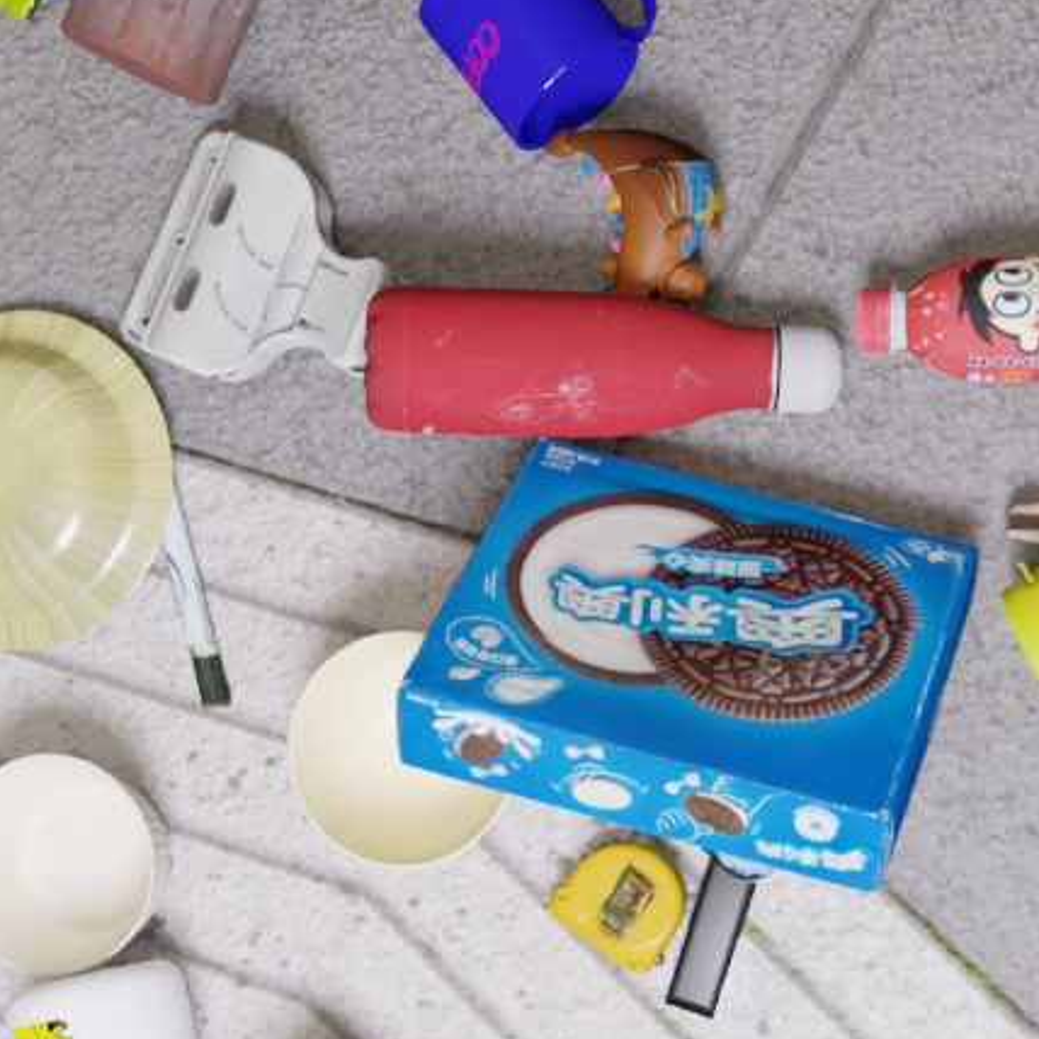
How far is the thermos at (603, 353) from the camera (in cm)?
112.2
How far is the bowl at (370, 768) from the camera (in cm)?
114.2
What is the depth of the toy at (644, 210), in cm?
114.3
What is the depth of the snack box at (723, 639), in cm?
107.0
